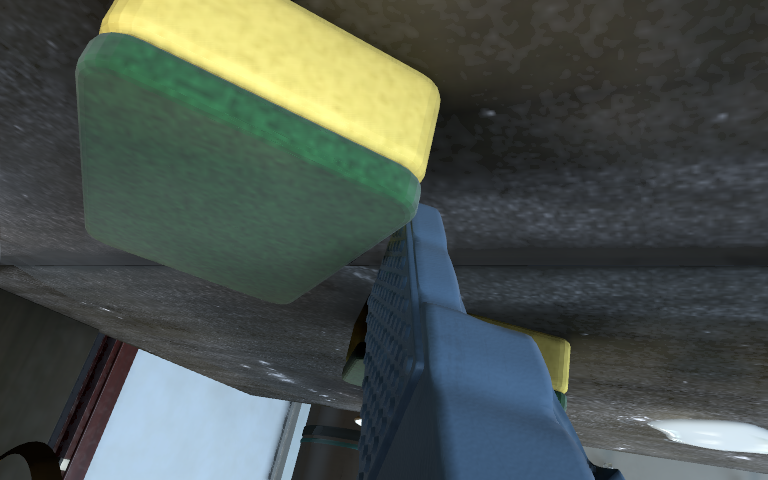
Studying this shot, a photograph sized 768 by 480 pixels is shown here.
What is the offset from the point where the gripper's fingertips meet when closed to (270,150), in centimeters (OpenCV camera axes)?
(-2.0, -1.9, -4.9)

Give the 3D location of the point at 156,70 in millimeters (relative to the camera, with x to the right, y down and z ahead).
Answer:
(-37, -27, 87)

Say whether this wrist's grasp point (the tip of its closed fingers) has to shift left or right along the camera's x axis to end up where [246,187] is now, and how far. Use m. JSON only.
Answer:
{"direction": "left", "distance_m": 0.028}

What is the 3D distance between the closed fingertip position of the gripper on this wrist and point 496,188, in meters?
0.036

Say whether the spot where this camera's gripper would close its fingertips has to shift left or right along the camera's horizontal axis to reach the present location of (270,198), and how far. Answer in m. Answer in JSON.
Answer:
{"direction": "left", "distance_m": 0.023}

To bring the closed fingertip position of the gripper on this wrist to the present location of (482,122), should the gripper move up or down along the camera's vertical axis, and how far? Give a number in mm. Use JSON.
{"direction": "up", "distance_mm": 30}

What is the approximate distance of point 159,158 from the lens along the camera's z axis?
0.352ft

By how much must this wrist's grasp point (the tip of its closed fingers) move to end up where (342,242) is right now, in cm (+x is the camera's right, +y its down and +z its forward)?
(-0.9, -0.2, -2.0)

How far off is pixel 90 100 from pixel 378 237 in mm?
60

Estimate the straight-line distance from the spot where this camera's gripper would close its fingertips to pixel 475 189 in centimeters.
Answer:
3.2

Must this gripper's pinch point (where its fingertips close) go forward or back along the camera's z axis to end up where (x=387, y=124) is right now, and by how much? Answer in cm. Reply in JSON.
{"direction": "back", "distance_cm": 4.0}

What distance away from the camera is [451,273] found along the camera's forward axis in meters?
0.106

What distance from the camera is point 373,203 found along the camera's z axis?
0.105 m

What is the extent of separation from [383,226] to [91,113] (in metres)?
0.058

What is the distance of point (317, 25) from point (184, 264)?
0.090 m

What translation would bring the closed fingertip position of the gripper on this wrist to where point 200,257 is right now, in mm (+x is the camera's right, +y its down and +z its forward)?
(-52, 2, 10)

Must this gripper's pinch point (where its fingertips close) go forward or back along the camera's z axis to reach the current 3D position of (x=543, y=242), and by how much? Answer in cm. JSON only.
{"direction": "forward", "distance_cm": 2.5}

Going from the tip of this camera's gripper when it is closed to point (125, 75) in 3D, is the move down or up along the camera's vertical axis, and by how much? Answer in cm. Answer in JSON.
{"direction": "up", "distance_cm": 2.9}

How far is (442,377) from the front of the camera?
73 millimetres

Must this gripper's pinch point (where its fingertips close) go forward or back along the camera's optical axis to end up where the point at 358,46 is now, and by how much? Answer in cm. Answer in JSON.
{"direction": "back", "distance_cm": 3.7}
